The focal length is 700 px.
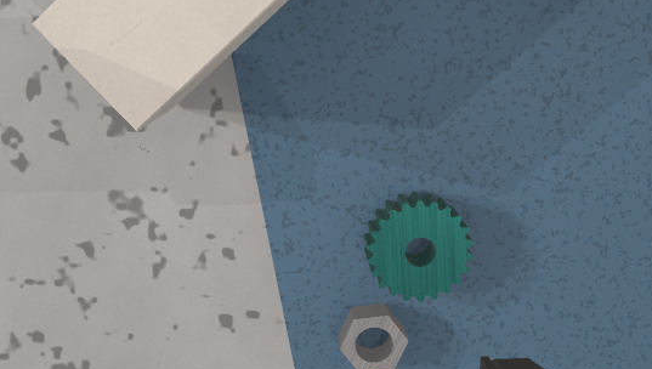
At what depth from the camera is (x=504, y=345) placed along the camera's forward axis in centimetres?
23.5

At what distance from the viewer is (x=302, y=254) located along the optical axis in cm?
22.6

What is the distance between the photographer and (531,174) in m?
0.222

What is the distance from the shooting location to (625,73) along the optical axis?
0.216 m

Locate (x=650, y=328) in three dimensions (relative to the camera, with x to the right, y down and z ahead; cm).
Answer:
(10.9, 4.9, 23.5)

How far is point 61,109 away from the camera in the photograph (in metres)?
0.214

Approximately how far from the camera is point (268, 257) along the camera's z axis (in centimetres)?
22.7

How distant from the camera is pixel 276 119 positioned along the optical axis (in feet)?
0.707

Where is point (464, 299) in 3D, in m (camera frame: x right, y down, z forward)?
(0.046, 0.038, 0.231)

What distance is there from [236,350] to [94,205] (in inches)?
2.64

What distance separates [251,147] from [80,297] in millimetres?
76

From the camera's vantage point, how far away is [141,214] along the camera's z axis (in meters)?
0.222

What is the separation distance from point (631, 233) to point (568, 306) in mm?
31

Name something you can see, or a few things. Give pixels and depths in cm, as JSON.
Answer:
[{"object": "gear", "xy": [426, 264], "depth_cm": 21.6}, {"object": "nut", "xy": [376, 355], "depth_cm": 22.9}]
